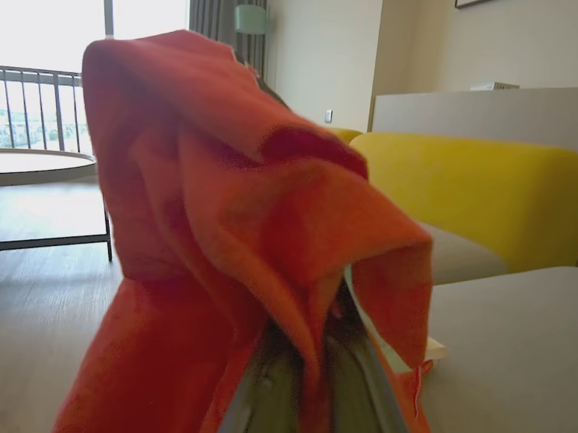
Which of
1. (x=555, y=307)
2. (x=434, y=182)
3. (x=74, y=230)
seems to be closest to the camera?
(x=555, y=307)

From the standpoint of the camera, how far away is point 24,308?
126.8 centimetres

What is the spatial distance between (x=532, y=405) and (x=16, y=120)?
3726 mm

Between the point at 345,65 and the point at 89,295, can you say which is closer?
the point at 89,295

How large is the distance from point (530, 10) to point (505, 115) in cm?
69.6

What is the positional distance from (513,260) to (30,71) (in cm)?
356.6

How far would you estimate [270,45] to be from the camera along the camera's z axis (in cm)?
332.1

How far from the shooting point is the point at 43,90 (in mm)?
3040

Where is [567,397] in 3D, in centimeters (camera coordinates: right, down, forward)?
(31.6, 20.6, 39.3)

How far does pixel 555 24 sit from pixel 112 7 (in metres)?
3.207

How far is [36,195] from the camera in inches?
102.54

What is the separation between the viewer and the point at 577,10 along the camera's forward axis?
1.337 meters

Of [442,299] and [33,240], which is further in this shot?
[33,240]

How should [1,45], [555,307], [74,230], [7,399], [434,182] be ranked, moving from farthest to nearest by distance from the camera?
[1,45] > [74,230] > [434,182] > [7,399] > [555,307]

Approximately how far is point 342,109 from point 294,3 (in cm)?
116.7

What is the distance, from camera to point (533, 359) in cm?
45.7

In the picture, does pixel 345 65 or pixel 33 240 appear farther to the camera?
pixel 345 65

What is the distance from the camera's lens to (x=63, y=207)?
7.739 ft

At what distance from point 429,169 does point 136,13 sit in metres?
3.067

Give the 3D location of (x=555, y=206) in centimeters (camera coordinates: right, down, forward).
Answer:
(68.5, -2.6, 89.6)

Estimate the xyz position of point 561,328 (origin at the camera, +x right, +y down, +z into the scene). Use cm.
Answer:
(41.5, 17.1, 53.1)

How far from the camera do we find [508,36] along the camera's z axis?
5.255ft

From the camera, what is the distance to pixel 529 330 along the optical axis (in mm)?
524
